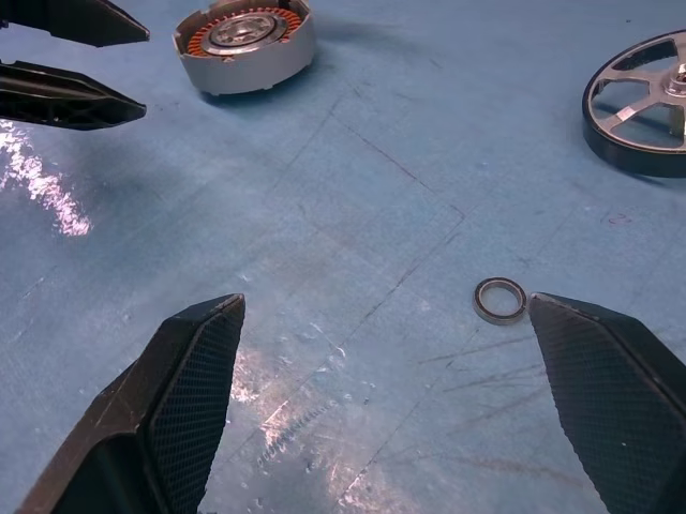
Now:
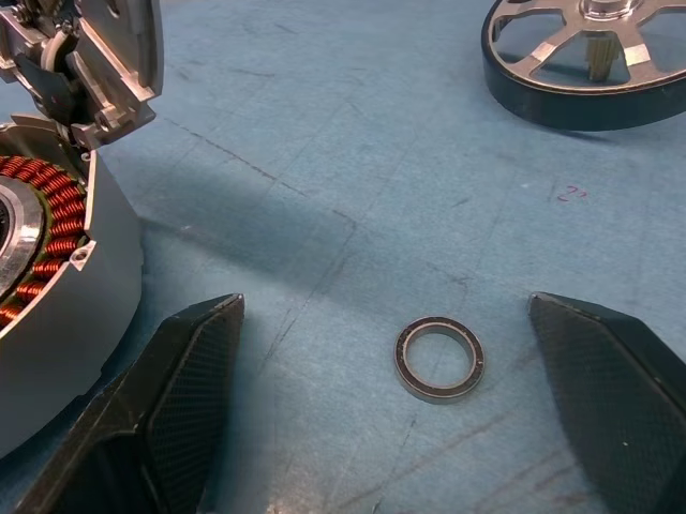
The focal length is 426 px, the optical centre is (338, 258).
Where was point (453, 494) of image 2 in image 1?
[492, 366]
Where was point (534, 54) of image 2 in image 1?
[618, 114]
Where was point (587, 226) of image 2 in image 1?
[623, 242]
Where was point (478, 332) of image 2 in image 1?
[527, 291]
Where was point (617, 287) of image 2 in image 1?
[629, 282]
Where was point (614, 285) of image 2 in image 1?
[628, 281]
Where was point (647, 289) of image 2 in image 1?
[650, 287]
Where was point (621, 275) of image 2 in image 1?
[634, 276]
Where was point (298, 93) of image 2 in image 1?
[438, 118]
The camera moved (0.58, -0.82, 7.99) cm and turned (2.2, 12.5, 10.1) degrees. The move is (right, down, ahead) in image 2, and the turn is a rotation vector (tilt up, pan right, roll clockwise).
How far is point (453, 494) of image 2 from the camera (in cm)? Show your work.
Same point in image 1: (492, 366)
Lens distortion: small
Without the rotation = (492, 366) rotated by (-2.2, -12.5, -10.1) degrees = (411, 357)
Disparity in y = 357 − 494 = -137 px
Pixels from centre = 357 − 258 = 99 px
Depth = (focal length × move down − pixels from centre × move ahead) ÷ disparity = (426 × (-0.82) − 99 × 7.99) ÷ (-137) = (-349.32 − 791.01) ÷ (-137) = -1140.33 ÷ (-137) = 8.3 cm
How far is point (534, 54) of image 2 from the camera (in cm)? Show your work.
Same point in image 1: (618, 114)
Lens distortion: small
Without the rotation = (618, 114) rotated by (-2.2, -12.5, -10.1) degrees = (474, 111)
Disparity in x = 474 − 534 = -60 px
Pixels from centre = 474 − 338 = 136 px
Depth = (focal length × move right − pixels from centre × move ahead) ÷ disparity = (426 × 0.58 − 136 × 7.99) ÷ (-60) = (247.08 − 1086.64) ÷ (-60) = -839.56 ÷ (-60) = 14.0 cm
